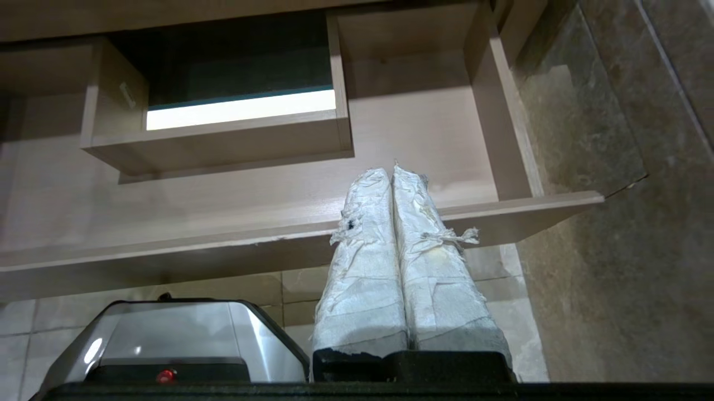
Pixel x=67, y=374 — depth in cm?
55.6 centimeters.
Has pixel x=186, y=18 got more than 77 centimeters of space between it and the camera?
No.
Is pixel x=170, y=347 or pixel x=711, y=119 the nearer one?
Pixel x=711, y=119.
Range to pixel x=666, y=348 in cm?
43.7 centimeters.
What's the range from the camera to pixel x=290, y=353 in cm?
57.1 centimeters.
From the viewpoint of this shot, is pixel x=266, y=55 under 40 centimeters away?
No.
